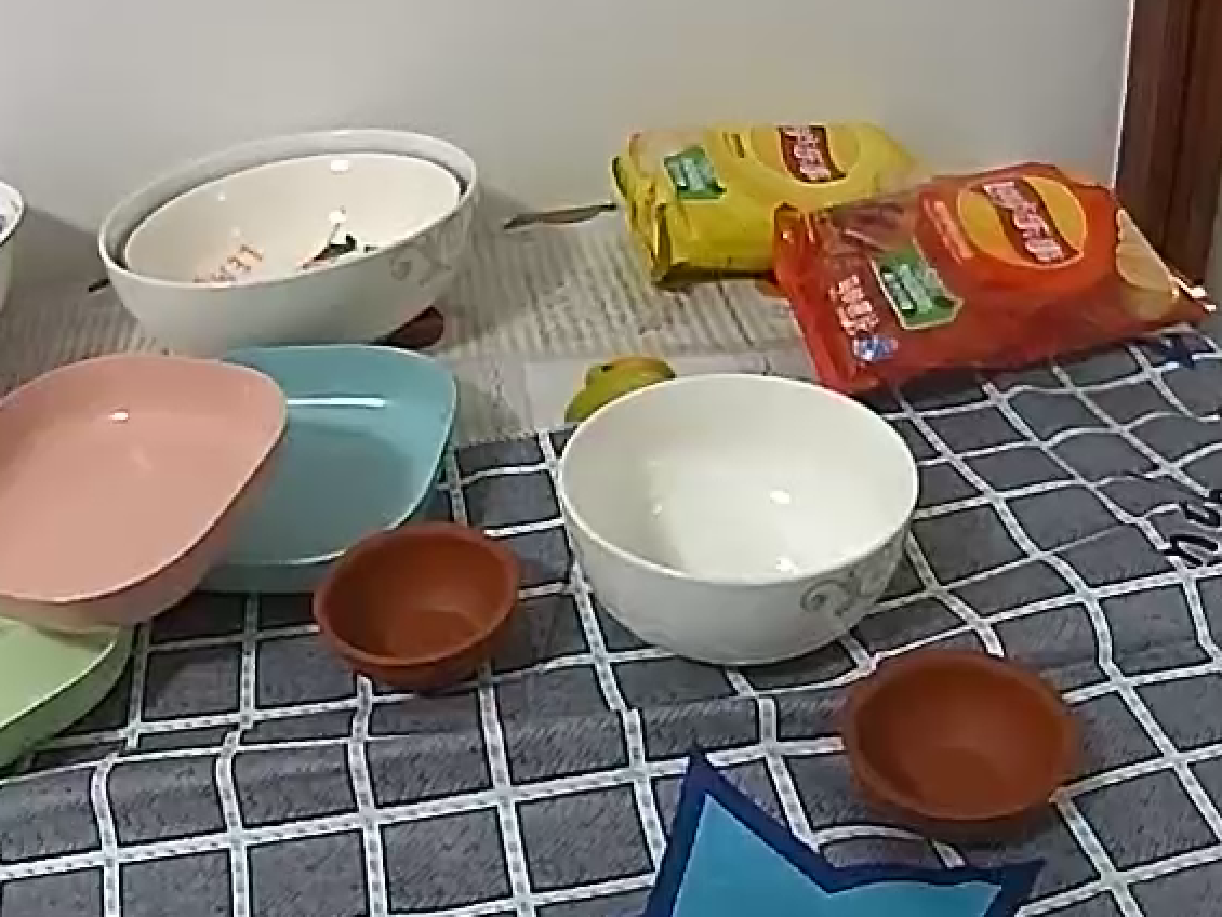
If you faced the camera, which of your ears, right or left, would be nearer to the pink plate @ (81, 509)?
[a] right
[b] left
[a]
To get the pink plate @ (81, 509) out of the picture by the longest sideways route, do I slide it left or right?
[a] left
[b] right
[b]
